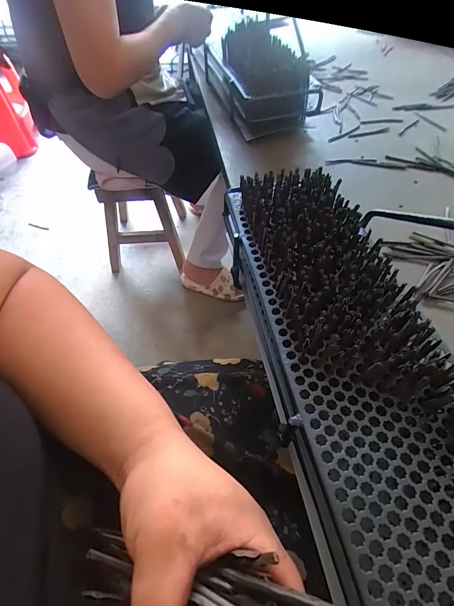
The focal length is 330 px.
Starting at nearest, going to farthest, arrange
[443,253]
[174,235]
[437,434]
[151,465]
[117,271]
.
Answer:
[151,465] < [437,434] < [443,253] < [174,235] < [117,271]

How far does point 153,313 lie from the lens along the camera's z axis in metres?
1.021

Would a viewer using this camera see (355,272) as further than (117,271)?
No

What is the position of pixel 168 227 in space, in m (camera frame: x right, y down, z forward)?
(-0.177, -0.230, 0.995)

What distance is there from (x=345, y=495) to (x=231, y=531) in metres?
0.092

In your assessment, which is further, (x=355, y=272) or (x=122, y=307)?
(x=122, y=307)

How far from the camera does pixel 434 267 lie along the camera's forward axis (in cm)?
44.8

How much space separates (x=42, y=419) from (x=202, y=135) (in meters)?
0.807

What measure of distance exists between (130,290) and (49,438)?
0.877 meters

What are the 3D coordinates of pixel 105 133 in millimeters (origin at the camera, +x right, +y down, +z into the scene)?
(-300, -418, 809)

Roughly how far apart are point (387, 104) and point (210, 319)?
2.351 ft

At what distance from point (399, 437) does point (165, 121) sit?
2.524 feet

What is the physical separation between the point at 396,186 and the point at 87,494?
644 millimetres

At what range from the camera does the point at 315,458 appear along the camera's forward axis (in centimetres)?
23.4

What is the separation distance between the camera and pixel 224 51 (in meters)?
0.815

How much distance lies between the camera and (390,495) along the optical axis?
21.6 centimetres

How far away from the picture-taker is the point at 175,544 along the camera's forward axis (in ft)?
0.508

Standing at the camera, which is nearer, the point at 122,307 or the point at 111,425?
the point at 111,425

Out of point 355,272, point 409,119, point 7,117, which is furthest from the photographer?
point 7,117

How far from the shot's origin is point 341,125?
0.690 meters

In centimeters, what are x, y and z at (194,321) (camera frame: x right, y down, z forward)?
(-10.2, 5.8, 101.7)

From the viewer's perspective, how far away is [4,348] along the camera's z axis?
0.240m

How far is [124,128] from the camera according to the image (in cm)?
77.4
